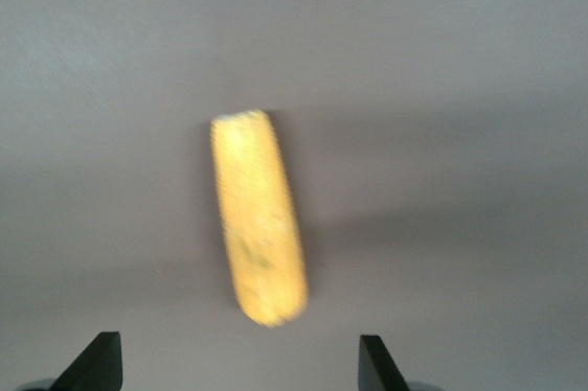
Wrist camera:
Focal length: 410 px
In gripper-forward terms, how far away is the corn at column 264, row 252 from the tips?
Approximately 4.3 inches.
